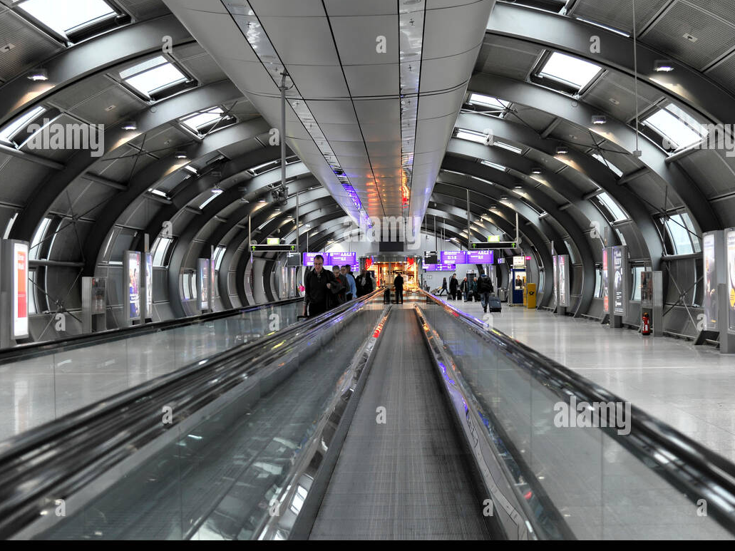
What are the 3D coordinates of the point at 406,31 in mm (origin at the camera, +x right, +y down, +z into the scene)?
(531, -3295, 8817)

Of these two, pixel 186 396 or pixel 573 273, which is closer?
pixel 186 396

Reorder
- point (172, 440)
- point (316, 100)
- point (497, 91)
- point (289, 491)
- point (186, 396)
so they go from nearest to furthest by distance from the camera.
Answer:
1. point (172, 440)
2. point (186, 396)
3. point (289, 491)
4. point (316, 100)
5. point (497, 91)

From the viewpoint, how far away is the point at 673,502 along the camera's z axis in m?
2.32

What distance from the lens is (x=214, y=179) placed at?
28760 millimetres

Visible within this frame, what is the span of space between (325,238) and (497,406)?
6228 cm

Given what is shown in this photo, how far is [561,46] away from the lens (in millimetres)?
13349

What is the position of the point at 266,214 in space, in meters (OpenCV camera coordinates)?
(-6.69, -4.05, 43.91)

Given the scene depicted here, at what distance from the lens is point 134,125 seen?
19506 millimetres

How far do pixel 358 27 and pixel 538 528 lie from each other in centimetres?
675

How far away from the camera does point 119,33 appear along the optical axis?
14.1m

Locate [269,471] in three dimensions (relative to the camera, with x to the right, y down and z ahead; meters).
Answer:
(-0.69, 1.39, 4.69)

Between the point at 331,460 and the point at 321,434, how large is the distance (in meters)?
0.54

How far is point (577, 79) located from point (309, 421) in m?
14.3

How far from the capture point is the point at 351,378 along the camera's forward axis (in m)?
10.5

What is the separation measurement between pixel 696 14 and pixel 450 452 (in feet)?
31.9

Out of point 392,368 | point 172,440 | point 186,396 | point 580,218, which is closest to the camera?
point 172,440

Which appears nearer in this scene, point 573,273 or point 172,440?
point 172,440

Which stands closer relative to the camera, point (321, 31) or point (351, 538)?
point (351, 538)

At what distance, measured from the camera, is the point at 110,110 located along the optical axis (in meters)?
19.1

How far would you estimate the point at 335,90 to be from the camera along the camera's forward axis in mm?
11647

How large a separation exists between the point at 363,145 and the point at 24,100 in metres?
7.67

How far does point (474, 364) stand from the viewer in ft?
32.0
